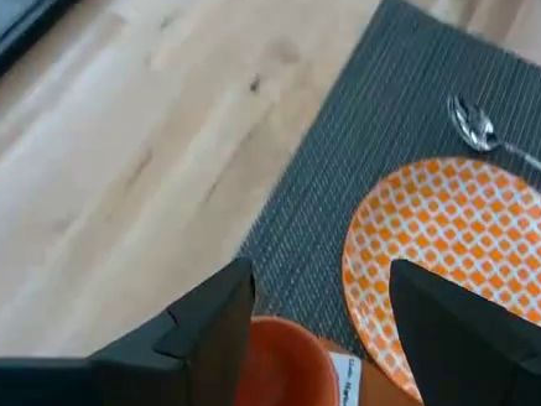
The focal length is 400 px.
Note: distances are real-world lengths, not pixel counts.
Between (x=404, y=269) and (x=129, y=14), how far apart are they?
42.4 cm

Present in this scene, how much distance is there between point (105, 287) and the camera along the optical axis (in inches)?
12.67

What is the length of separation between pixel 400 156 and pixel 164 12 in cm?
28.4

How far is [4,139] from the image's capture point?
0.361 meters

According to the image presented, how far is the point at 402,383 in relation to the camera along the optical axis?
284mm

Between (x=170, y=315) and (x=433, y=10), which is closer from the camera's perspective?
(x=170, y=315)

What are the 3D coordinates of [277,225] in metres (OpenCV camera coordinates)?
(0.007, 0.020, 0.347)

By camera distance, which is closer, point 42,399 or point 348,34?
point 42,399

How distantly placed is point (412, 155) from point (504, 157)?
92 mm

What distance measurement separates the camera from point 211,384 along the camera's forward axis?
68 millimetres

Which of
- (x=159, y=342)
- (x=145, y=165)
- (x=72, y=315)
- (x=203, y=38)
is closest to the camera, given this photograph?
(x=159, y=342)

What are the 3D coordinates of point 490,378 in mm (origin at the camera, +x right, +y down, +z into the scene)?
(35, 28, 62)

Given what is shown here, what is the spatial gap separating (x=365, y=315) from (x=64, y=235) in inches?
9.92

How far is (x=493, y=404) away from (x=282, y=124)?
1.109 ft

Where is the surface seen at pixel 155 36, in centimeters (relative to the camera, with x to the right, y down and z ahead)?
(-11.6, -16.8, 41.0)

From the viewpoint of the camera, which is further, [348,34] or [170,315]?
[348,34]

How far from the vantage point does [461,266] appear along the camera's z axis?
13.00 inches

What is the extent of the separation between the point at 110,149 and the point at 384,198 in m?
0.245

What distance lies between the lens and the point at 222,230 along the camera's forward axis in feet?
1.124

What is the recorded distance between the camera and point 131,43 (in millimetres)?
405

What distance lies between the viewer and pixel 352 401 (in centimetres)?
27.8

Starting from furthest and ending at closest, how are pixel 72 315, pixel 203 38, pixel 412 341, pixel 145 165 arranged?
1. pixel 203 38
2. pixel 145 165
3. pixel 72 315
4. pixel 412 341

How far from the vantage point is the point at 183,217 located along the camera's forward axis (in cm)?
34.5
